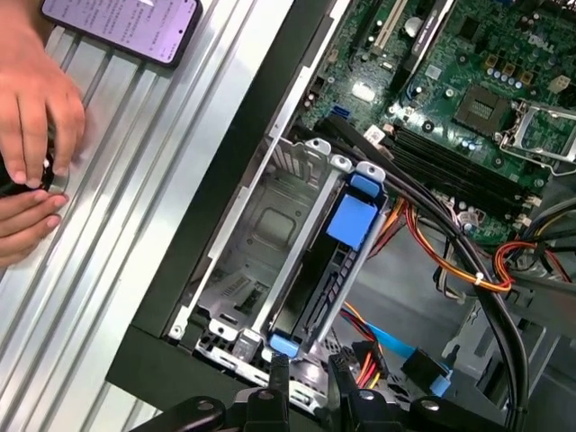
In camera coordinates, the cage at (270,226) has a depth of 364 mm.
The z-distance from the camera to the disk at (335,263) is 212 mm.
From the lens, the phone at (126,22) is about 366 mm away.
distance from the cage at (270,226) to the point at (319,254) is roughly 157 mm
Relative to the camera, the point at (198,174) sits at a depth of 373 mm.
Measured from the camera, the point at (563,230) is 322 mm away.
